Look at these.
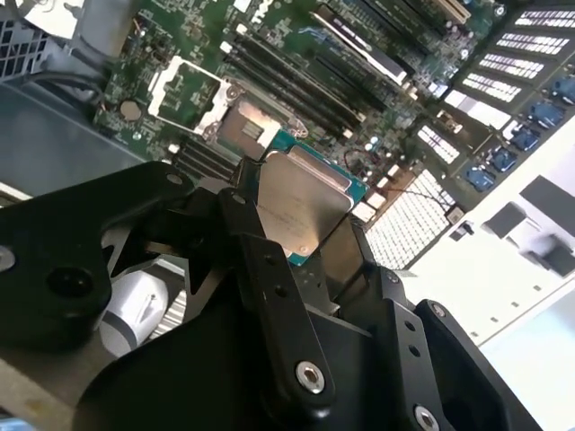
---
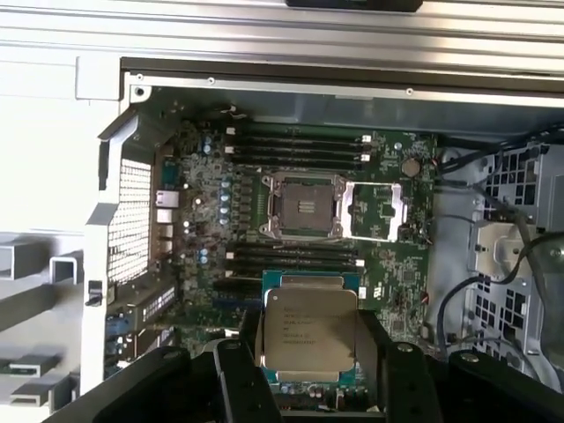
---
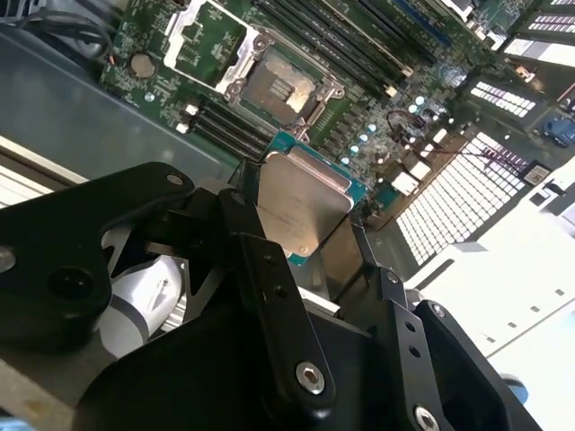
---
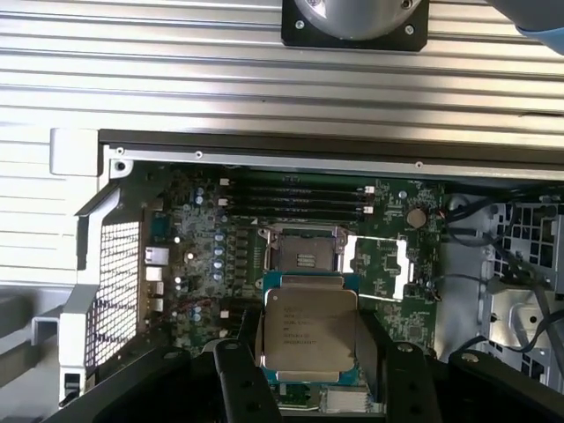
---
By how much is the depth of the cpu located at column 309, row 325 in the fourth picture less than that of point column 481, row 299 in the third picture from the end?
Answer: 23.8 centimeters.
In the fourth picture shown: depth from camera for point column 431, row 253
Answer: 37.3 centimeters.
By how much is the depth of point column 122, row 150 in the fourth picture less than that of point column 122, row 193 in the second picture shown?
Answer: 7.3 centimeters.
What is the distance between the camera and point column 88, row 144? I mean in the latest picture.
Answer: 21.7 centimeters.
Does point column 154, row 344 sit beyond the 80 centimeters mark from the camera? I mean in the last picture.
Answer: No.
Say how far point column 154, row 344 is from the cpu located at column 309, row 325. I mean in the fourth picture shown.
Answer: 24.7 centimeters.
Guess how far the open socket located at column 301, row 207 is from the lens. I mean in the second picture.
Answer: 39.3 centimeters.
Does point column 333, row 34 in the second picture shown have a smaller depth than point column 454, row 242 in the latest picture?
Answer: Yes.
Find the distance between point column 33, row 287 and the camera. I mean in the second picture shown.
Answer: 41.8 centimeters.
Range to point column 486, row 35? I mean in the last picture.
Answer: 38.2 centimeters.
